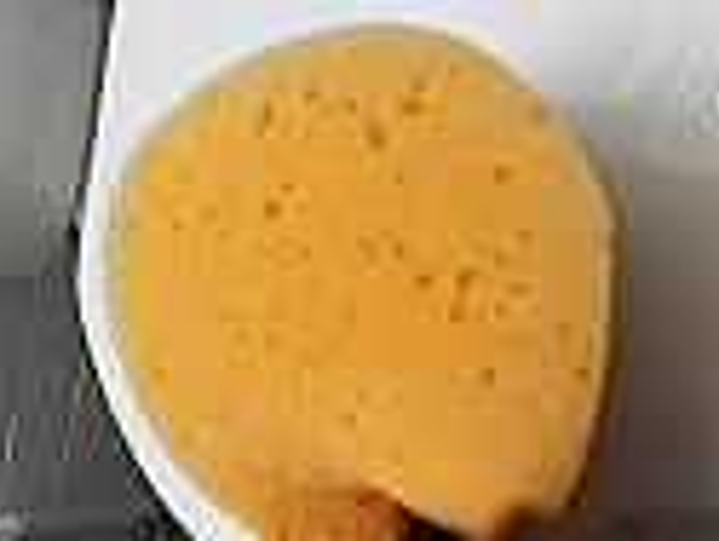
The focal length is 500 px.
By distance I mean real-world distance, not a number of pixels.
point-to-point distance point (66, 106)–point (71, 141):
0.030 m
point (71, 376) depth estimate:
0.762 m
closest between point (20, 394) and point (71, 141):
Point (71, 141)
dist point (71, 376) to point (20, 394):
0.068 m
far object point (2, 233) vs point (60, 284):
Point (60, 284)
distance from camera to point (135, 77):
0.337 m
depth to point (66, 106):
0.436 m
